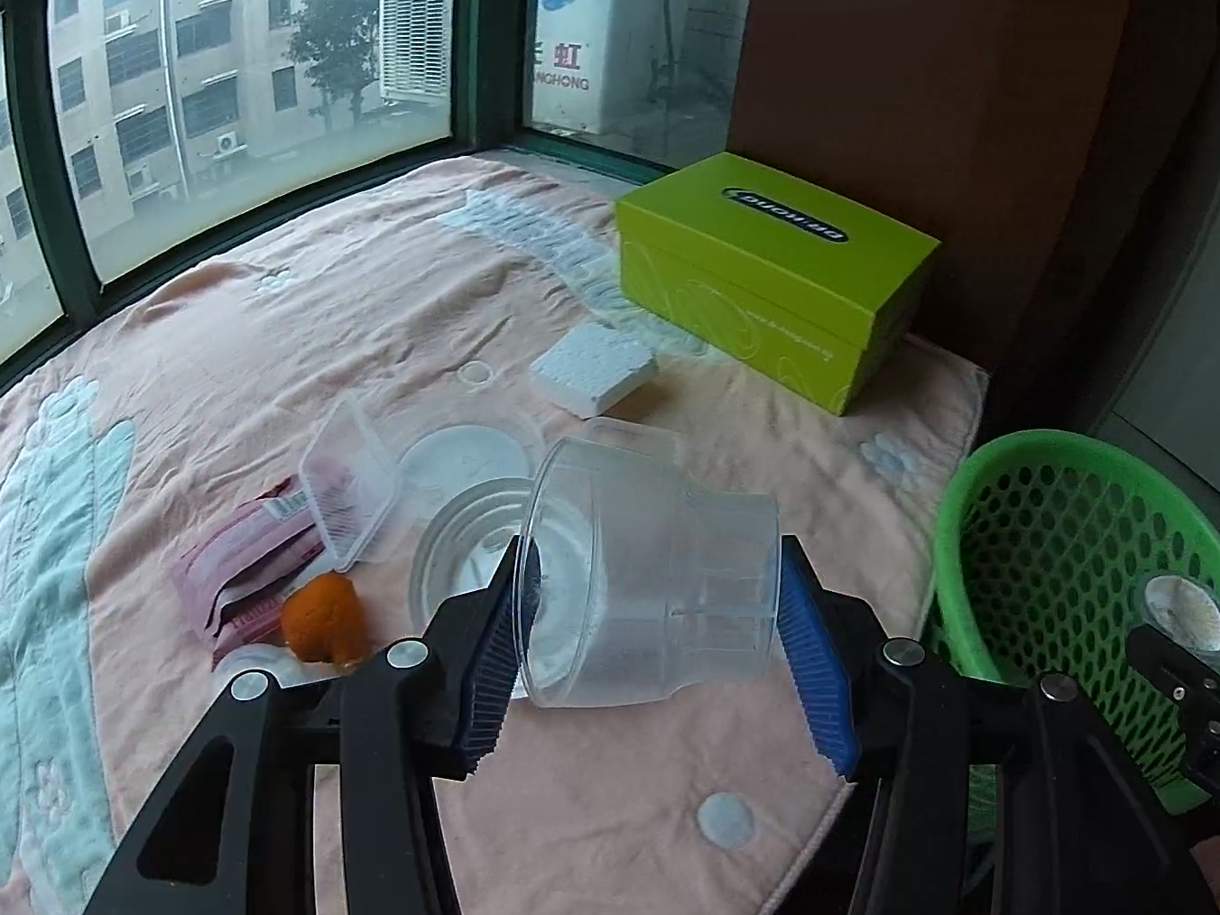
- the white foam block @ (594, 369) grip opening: 6.7 centimeters.
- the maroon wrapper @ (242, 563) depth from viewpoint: 20.8 centimeters.
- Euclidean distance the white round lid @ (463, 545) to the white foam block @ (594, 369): 13.7 centimeters.
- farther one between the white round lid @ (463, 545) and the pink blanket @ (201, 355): The pink blanket.
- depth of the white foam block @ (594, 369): 33.1 centimeters.
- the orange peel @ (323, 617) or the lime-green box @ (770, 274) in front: The orange peel.
